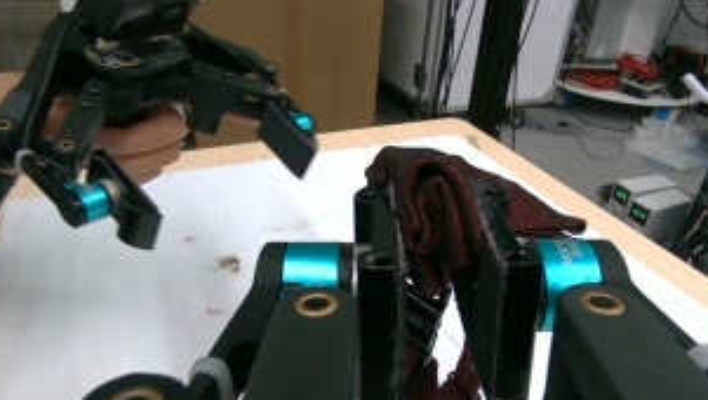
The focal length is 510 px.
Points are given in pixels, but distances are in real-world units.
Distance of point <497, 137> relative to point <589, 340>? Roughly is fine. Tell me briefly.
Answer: Roughly 155 centimetres.
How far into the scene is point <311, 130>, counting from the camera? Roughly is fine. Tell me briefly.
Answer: Roughly 28 centimetres.
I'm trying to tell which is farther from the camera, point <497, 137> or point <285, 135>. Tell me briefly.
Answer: Point <497, 137>, I'd say.
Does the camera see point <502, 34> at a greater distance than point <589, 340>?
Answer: Yes
